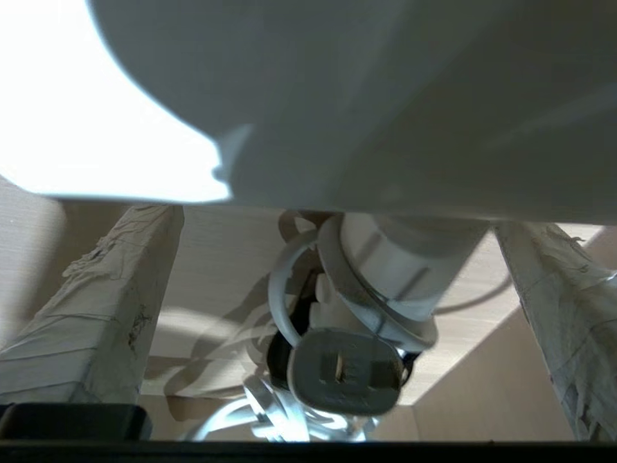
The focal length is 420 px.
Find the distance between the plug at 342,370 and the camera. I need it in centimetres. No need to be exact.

10 cm

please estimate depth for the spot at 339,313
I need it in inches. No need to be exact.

4 in

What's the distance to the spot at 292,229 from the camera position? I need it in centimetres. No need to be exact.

15 cm

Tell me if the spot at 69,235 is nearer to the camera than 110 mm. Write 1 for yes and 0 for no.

0

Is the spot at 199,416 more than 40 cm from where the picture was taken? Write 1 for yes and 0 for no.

0

